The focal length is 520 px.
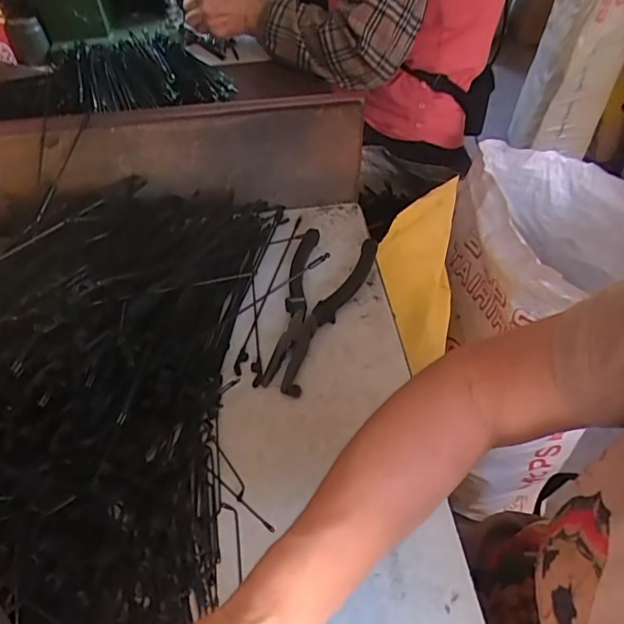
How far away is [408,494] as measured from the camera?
28.9 cm

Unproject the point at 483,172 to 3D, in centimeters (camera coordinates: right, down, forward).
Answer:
(27.9, -22.6, 84.6)

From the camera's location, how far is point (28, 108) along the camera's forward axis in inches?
26.46

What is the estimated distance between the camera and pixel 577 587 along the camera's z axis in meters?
0.240

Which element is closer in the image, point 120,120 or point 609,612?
point 609,612

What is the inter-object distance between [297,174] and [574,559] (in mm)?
418

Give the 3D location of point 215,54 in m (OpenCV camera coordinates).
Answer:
(-0.160, -0.429, 0.865)

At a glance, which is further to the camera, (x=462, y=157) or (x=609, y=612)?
(x=462, y=157)

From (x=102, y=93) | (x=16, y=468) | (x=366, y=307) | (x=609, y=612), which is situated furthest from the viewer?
(x=102, y=93)

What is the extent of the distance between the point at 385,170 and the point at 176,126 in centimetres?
37.8

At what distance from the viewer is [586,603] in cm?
23.5

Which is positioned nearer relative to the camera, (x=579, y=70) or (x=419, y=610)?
(x=419, y=610)

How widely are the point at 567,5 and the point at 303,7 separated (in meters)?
1.349

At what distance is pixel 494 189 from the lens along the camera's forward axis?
2.618 ft

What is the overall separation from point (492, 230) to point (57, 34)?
29.93 inches

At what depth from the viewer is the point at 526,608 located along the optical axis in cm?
39.2

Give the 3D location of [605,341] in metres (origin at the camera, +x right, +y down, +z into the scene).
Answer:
(0.143, 0.014, 0.253)

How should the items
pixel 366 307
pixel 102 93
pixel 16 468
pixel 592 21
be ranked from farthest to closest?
pixel 592 21, pixel 102 93, pixel 366 307, pixel 16 468

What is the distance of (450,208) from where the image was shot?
0.713 metres

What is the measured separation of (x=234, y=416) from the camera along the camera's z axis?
0.398 m

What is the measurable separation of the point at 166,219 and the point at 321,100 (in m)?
0.192

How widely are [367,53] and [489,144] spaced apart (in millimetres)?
277

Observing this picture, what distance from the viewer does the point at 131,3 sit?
91.9 cm
